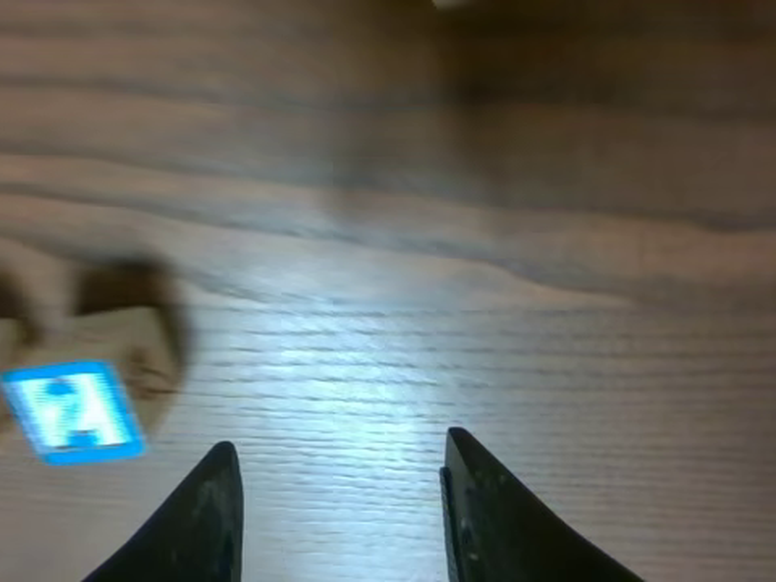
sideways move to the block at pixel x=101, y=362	left by 5.5 centimeters
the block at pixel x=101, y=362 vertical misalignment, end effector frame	up by 0.2 centimeters
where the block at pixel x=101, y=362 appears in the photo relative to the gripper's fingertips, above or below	above
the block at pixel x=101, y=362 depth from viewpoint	12.7 centimeters
